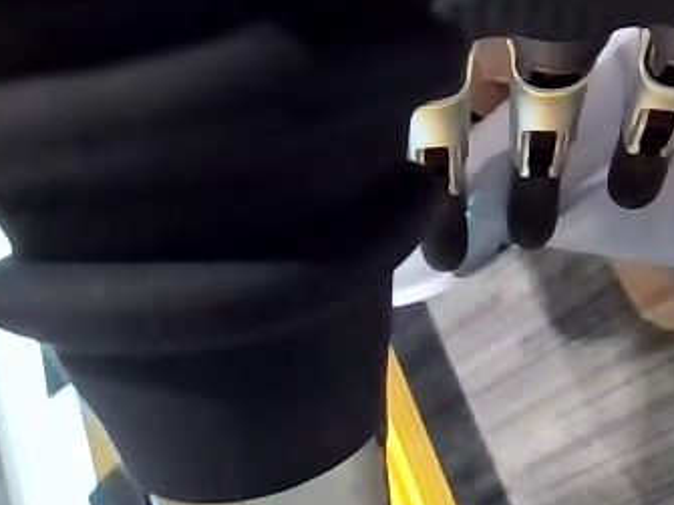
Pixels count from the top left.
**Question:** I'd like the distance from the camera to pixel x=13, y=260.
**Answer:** ~5.6 cm

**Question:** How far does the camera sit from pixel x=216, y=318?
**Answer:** ~5.1 cm

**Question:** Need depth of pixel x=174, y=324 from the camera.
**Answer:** ~5.1 cm

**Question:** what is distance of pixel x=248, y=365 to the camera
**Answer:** ~5.4 cm

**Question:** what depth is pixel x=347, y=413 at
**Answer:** ~6.0 cm

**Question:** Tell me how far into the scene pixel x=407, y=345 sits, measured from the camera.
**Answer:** ~77.7 cm

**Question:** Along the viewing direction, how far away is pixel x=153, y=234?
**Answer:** ~5.0 cm

